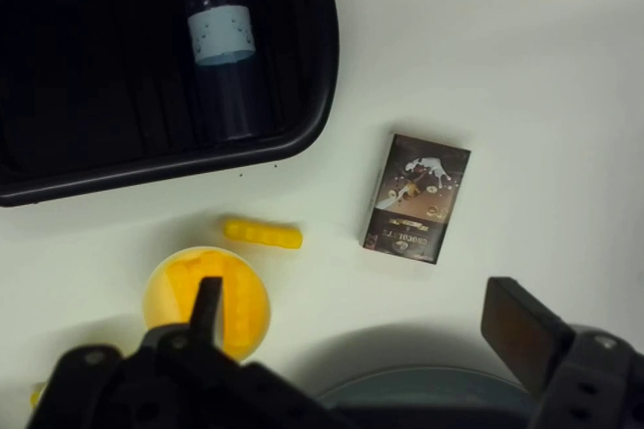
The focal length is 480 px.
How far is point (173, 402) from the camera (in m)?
0.12
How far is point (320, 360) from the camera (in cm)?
34.2
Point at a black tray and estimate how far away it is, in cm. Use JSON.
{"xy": [151, 173], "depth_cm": 29.5}
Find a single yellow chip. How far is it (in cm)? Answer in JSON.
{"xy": [262, 234], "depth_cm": 31.5}
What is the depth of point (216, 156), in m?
0.29
